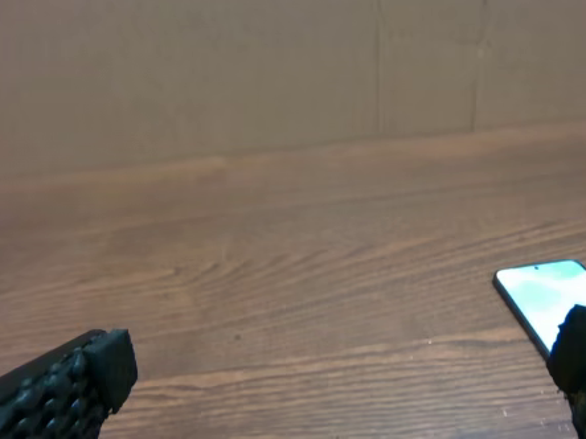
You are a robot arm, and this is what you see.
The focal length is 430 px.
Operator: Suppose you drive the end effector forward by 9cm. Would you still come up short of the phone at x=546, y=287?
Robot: Yes
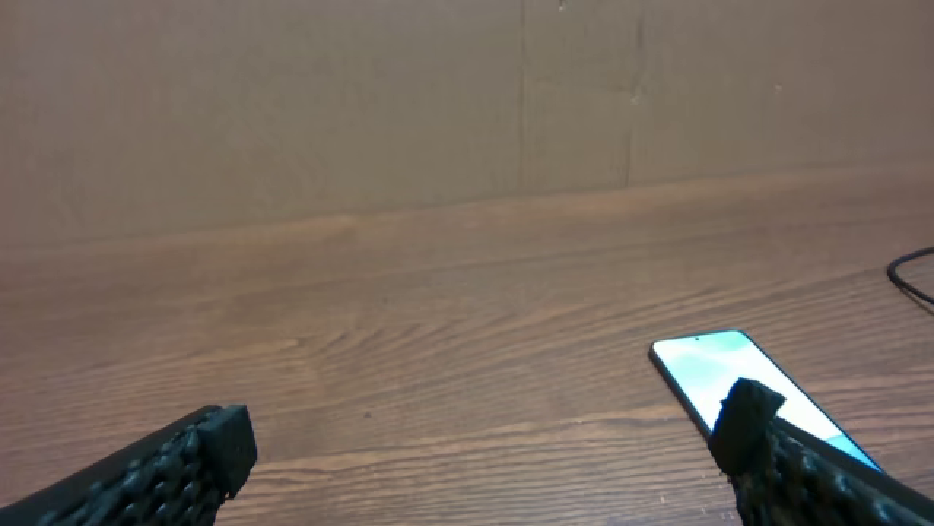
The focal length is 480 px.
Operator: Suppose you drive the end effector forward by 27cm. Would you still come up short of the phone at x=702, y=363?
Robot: No
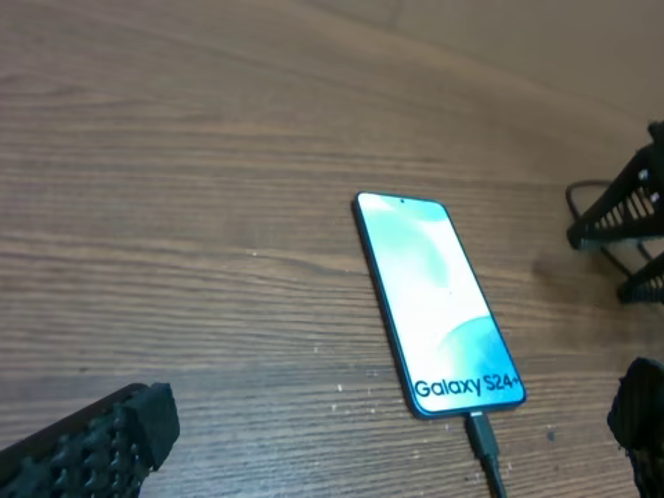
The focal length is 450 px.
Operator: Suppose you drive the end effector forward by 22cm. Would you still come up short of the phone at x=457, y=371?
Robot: No
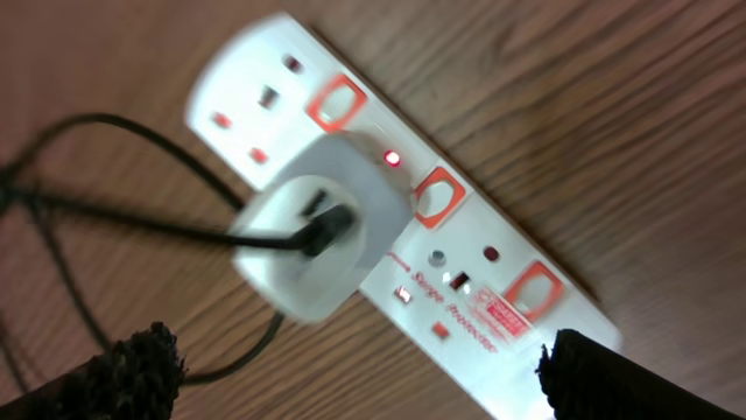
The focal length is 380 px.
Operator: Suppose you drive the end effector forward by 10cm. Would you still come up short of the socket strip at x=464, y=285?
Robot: No
